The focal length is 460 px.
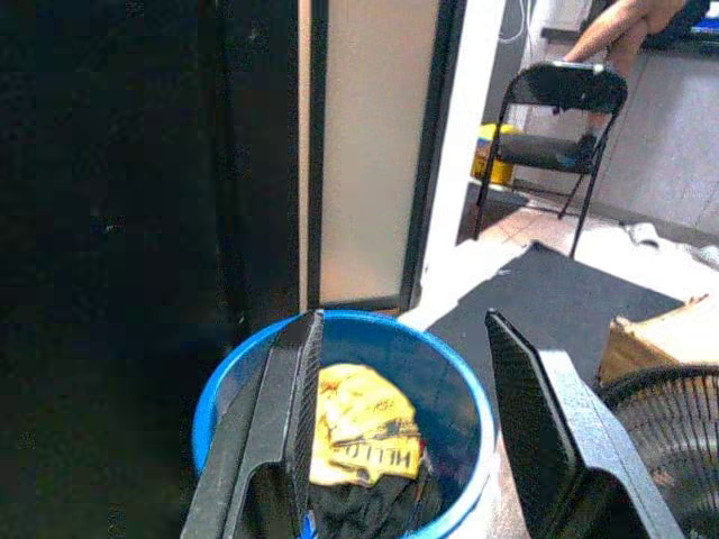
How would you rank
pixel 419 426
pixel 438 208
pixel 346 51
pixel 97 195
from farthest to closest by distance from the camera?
1. pixel 438 208
2. pixel 346 51
3. pixel 419 426
4. pixel 97 195

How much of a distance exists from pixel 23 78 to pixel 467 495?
17.76 inches

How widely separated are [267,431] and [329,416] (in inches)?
21.08

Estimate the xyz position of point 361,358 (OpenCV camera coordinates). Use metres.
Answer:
(0.003, 0.127, 0.619)

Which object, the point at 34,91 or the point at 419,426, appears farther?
the point at 419,426

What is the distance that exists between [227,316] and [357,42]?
0.76 m

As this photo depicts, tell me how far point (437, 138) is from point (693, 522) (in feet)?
3.21

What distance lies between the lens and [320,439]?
1.876 feet

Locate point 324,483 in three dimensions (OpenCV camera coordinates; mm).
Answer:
(-42, 258, 535)

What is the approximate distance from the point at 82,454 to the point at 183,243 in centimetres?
24.2

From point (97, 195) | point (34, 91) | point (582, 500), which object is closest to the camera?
point (582, 500)

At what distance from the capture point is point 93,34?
33.1 cm

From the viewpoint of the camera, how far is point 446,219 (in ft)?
4.66

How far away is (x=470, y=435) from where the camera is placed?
0.48 m

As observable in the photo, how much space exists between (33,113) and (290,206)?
295 mm

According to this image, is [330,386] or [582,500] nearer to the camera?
[582,500]

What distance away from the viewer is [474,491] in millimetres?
373

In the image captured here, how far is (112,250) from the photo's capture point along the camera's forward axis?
1.337 ft

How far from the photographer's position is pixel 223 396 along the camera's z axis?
494 mm

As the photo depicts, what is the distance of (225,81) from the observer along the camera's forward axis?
44.5 centimetres

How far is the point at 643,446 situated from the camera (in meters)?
0.45

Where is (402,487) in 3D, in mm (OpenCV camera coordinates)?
(51, 261, 530)

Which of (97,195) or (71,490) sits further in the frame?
(71,490)
